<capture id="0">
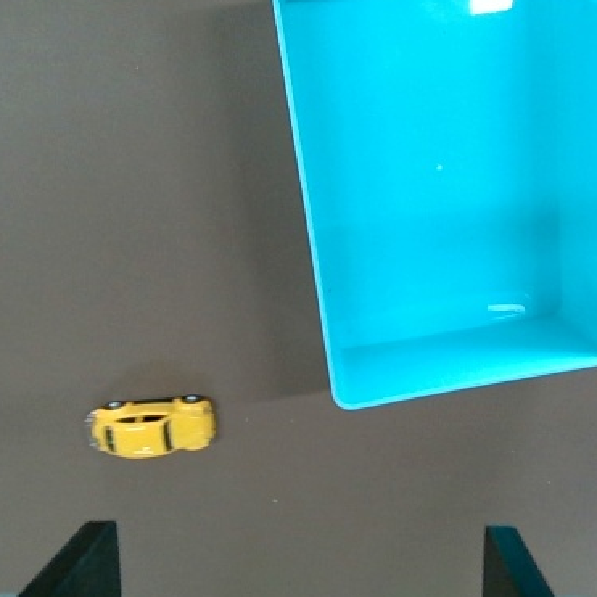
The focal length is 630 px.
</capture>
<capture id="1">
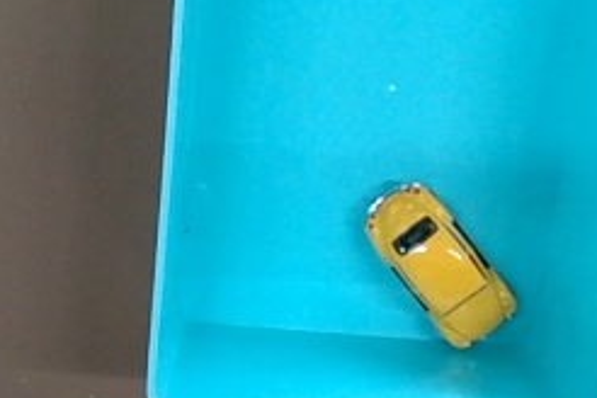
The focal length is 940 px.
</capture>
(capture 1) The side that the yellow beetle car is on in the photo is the right.
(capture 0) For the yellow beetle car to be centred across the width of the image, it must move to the right.
